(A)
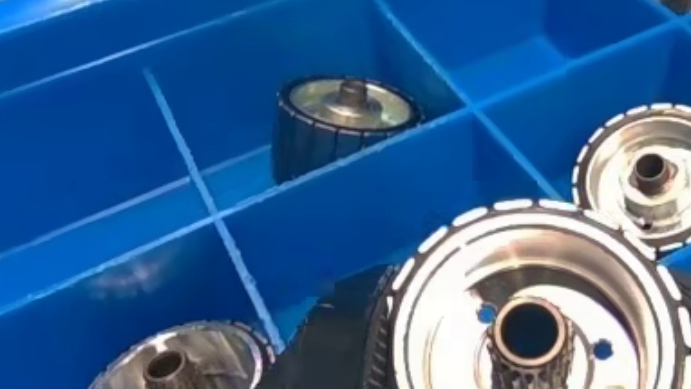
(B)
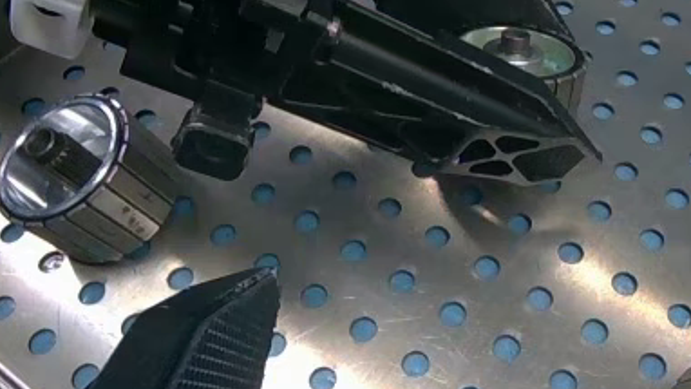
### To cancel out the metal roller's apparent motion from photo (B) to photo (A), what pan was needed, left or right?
Right.

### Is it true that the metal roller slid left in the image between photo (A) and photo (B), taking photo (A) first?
Yes.

